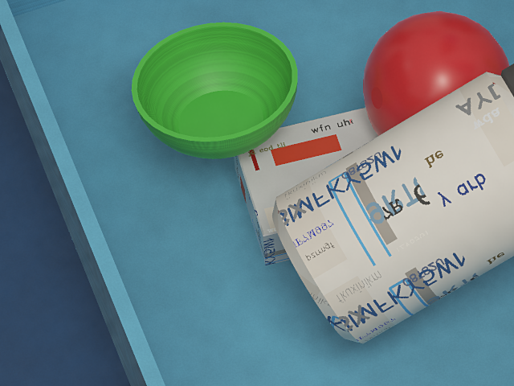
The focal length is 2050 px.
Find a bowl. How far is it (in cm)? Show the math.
Pixel: (215, 88)
Opposite edges: (132, 90), (296, 90)
Span in pixels = 296 − 132 = 164 px
True span ≈ 8.8 cm
Depth = focal length × true span / span in pixels = 2050 × 8.8 / 164 = 110.0 cm
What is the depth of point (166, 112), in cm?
111.7
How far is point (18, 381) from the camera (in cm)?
106.8
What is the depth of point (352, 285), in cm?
99.6
